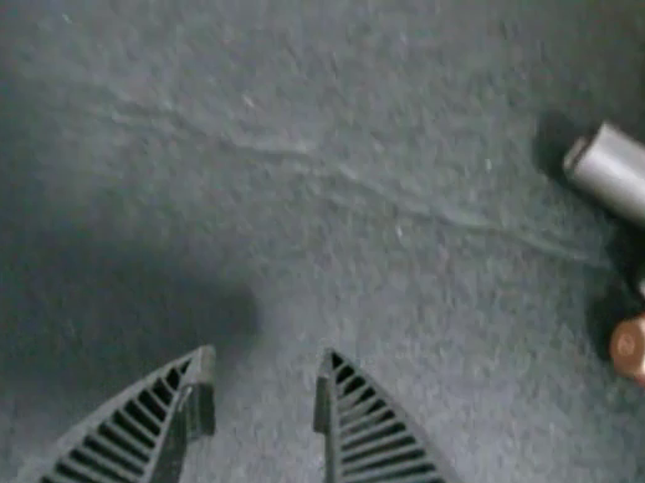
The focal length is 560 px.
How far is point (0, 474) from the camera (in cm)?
14.7
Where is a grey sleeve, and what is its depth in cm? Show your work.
Location: (617, 173)
Edges: (602, 203), (640, 144)
Apparent span = sqrt((640 - 602)^2 + (203 - 144)^2) = 70 px
Physical span: about 1.8 cm
Depth = focal length * physical span / apparent span = 560 * 1.8 / 70 = 14.4 cm
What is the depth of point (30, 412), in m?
0.149
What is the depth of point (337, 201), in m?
0.161
